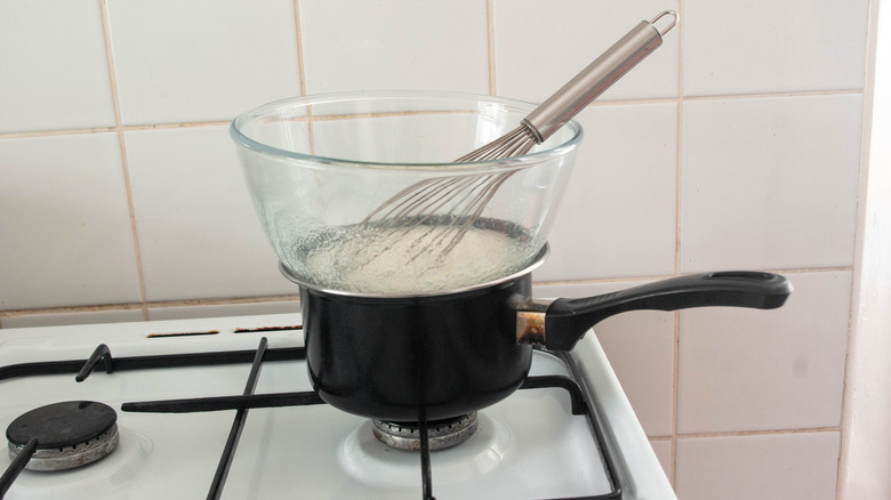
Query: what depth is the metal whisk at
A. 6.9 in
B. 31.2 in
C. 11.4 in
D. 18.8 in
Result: B
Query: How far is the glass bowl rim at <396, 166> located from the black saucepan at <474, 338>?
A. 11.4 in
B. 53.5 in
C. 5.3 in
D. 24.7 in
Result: C
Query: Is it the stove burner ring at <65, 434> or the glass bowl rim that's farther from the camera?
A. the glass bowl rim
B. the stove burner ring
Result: B
